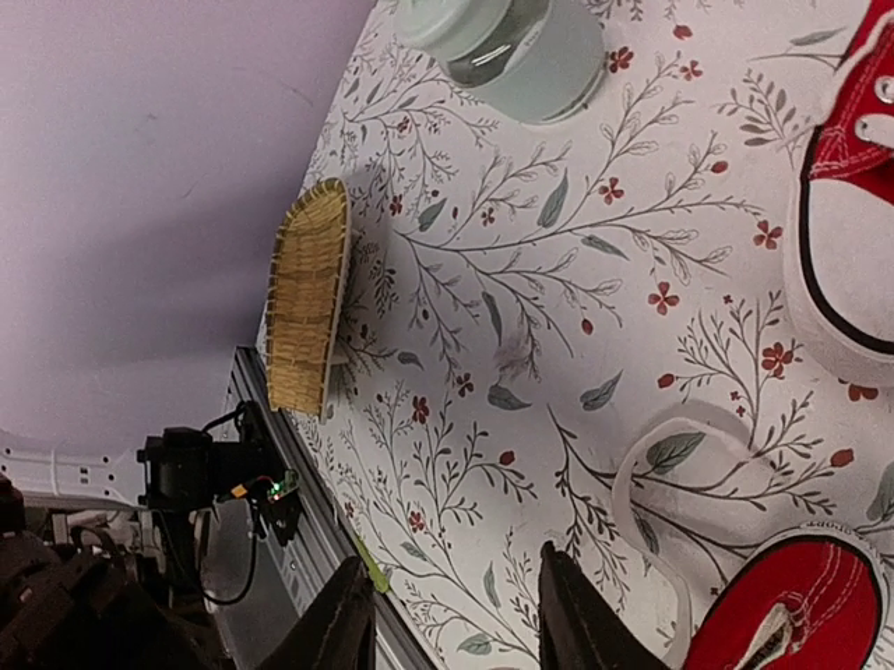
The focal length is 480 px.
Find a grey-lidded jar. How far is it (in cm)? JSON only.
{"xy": [528, 56], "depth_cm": 19.8}
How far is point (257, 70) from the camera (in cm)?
51.0
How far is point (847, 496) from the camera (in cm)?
12.3
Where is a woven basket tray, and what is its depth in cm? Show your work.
Position in the image: (309, 268)
Opposite edges: (289, 408), (321, 182)
Apparent size = sqrt((321 - 289)**2 + (408 - 182)**2) = 228 px
Actual size ~ 21.1 cm
Distance from the camera = focal length * actual size / apparent size = 480 * 21.1 / 228 = 44.4 cm
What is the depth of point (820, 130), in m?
0.116
